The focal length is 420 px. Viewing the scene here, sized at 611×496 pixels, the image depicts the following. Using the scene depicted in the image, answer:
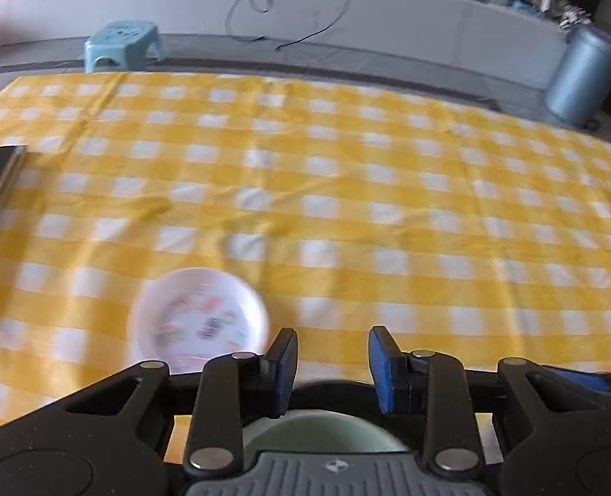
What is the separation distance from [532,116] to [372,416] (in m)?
1.561

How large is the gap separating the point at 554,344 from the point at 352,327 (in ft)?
0.624

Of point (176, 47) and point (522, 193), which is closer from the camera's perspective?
point (522, 193)

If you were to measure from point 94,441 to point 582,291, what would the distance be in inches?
17.47

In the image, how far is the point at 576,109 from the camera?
1.349 meters

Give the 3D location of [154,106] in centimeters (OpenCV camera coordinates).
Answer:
(-18.2, -16.6, 45.4)

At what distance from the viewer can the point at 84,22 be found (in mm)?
1281

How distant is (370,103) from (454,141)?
117mm

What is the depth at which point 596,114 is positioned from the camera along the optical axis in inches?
58.88

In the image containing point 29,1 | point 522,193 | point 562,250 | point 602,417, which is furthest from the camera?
point 29,1

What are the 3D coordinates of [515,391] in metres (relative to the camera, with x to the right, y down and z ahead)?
(0.045, 0.031, 0.079)

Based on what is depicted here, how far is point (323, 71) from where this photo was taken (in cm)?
132.3

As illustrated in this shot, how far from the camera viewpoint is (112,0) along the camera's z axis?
1.230 metres

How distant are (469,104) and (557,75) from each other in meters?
0.478

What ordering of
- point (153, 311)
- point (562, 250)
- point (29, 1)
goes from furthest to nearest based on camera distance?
point (29, 1) > point (562, 250) > point (153, 311)

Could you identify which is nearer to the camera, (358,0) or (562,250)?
(562,250)

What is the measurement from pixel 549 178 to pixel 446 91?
1.026 m

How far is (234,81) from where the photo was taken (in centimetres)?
50.3

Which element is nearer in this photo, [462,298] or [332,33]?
[462,298]

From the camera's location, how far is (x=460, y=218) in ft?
1.320

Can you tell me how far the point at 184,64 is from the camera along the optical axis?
49.49 inches

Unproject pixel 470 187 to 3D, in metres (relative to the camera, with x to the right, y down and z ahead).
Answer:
(0.181, -0.067, 0.434)

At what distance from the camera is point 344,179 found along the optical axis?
415 millimetres
